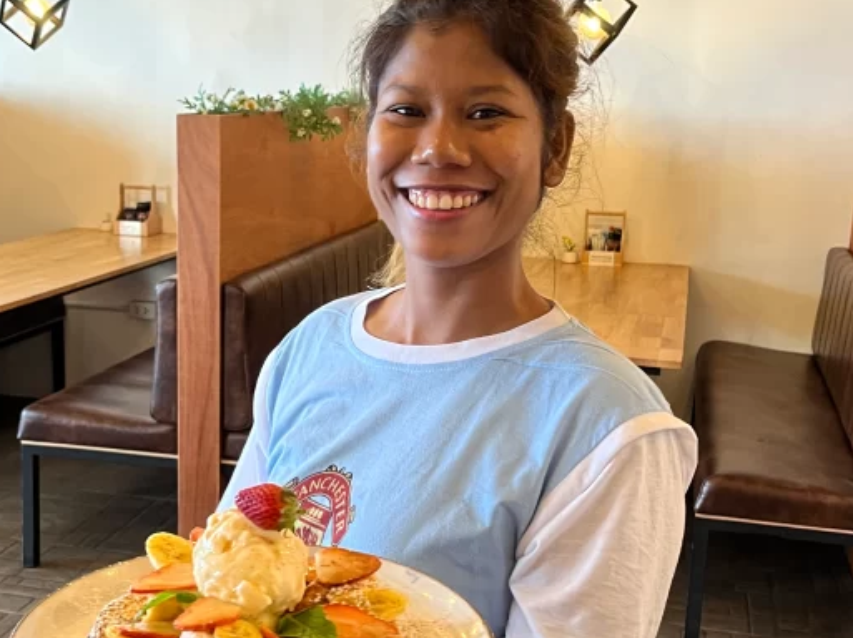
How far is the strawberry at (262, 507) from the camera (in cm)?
111.1
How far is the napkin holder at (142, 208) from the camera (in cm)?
625.8
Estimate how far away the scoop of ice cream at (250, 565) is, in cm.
109.4
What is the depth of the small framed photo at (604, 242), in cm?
593.8
